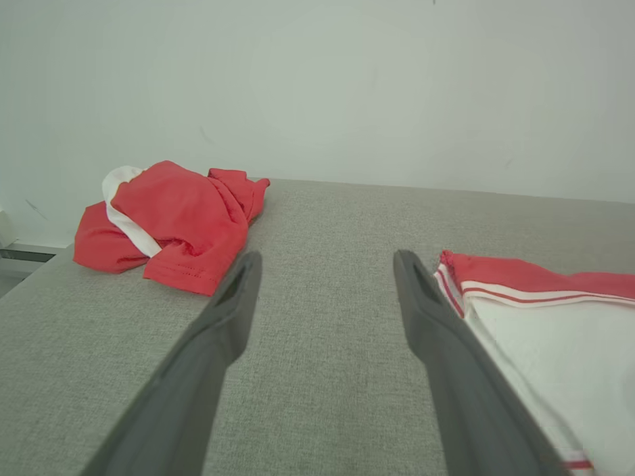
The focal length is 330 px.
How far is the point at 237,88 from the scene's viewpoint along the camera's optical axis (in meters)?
0.602

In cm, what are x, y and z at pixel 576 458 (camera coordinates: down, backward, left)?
(11.8, -16.1, -13.9)

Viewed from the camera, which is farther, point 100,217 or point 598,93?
point 598,93

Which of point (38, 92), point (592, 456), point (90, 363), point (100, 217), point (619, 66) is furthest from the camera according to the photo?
point (38, 92)

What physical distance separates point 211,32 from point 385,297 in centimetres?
55.3

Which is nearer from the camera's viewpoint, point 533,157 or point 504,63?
point 504,63

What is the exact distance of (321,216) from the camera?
0.375 m

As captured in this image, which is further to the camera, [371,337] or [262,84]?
[262,84]

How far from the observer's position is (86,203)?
747 millimetres

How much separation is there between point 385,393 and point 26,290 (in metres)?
0.321

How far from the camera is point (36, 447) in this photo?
174mm

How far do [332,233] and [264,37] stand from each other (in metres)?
0.412

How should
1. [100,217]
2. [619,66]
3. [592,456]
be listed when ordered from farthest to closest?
[619,66] > [100,217] > [592,456]

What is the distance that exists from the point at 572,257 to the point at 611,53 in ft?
1.448

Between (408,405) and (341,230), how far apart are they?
0.634 feet

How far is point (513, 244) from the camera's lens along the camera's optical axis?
32.4cm

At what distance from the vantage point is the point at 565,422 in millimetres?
174

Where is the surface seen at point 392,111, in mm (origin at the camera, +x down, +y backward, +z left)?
(-226, -591, -134)

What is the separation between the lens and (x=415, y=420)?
0.186 metres

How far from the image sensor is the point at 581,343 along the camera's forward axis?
210 millimetres

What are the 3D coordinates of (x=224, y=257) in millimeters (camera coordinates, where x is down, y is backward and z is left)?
(16, -279, 78)

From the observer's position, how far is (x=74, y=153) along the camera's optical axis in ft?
2.285

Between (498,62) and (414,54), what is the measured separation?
138mm
